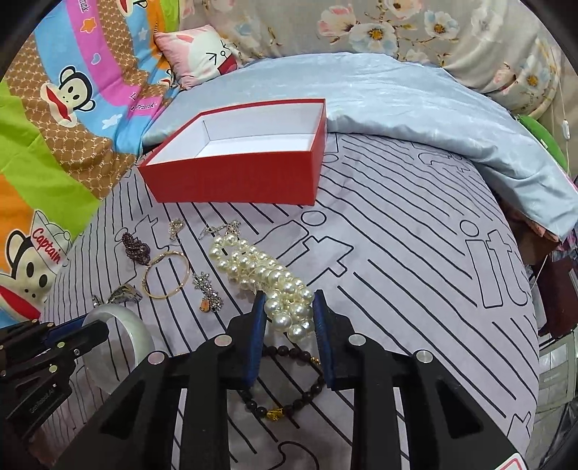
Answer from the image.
Query: Find the depth of the surface at (119, 291).
Result: Roughly 19.4 centimetres.
Query: How far off is the surface at (421, 340) from whoever took this picture?
Result: It's roughly 13.6 centimetres from the lens.
Query: What depth would a depth sensor at the camera report for the surface at (359, 159)?
Result: That's 27.8 centimetres.
Query: which is deeper the surface at (349, 163) or the surface at (265, 419)
Result: The farther one is the surface at (349, 163).
Query: Can you tell me whether the surface at (301, 221) or the surface at (416, 166) is closer to the camera?
Result: The surface at (301, 221) sits closer.
Query: What distance is there between the surface at (265, 419) and the surface at (349, 163)?
Result: I get 29.1 centimetres.
